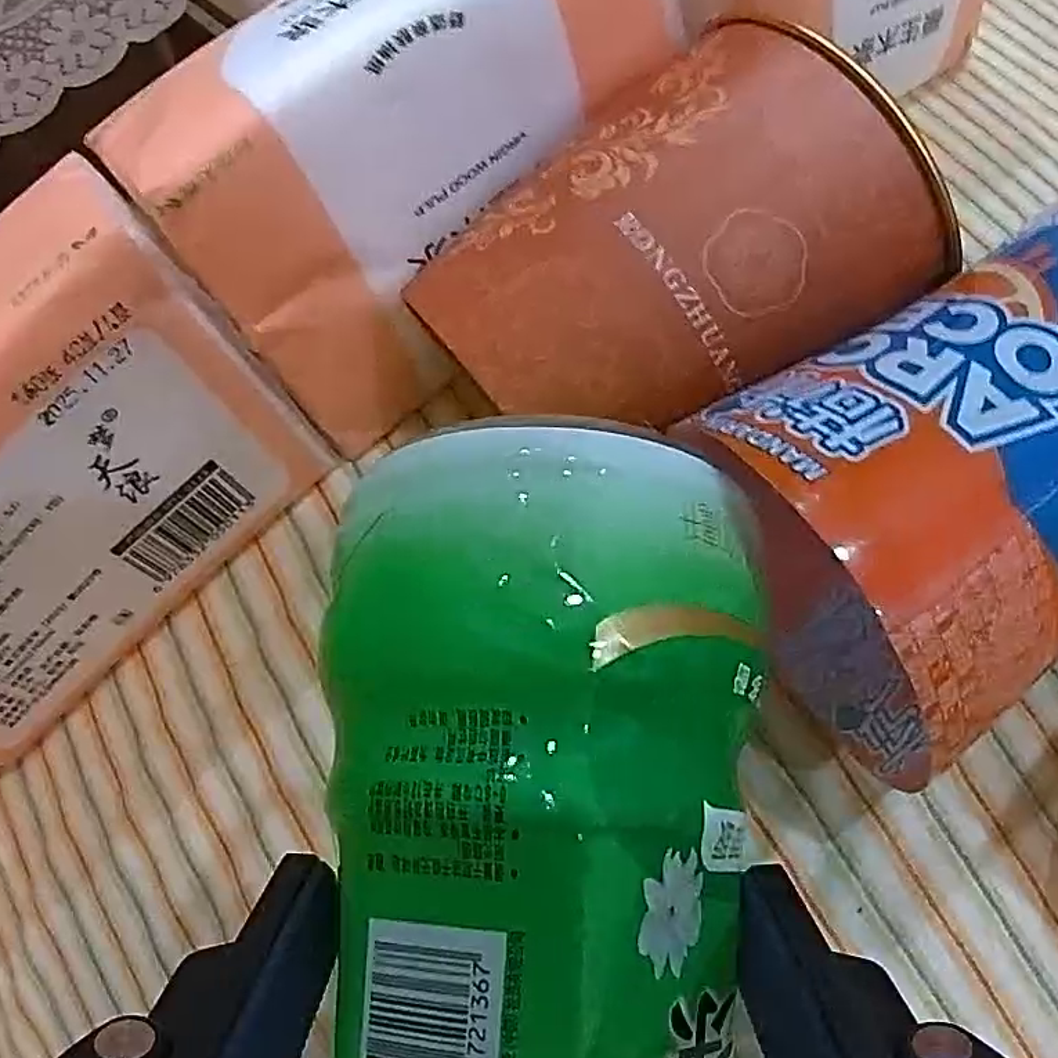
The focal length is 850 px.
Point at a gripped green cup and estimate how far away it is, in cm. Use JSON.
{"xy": [546, 813], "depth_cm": 9.1}
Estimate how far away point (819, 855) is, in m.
0.141
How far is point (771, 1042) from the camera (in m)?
0.090
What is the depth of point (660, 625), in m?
0.092
